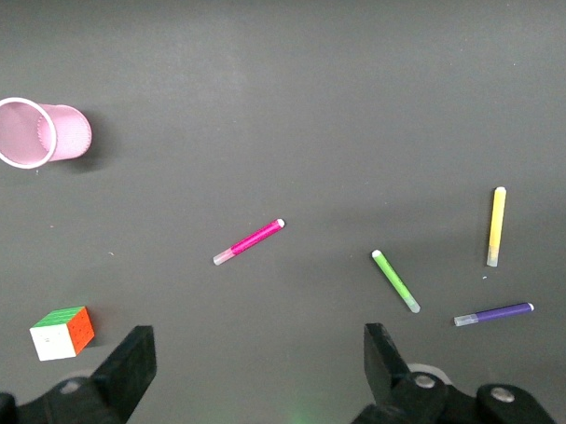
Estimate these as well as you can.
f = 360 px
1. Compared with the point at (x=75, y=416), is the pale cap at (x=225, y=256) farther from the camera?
yes
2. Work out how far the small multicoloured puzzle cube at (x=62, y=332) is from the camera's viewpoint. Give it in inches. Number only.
22.7
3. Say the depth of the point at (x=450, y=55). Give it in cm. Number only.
52.7
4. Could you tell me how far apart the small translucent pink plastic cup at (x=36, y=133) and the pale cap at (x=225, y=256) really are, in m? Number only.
0.344
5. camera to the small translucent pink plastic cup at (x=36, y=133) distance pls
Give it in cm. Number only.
54.5
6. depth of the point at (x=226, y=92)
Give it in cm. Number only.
54.3
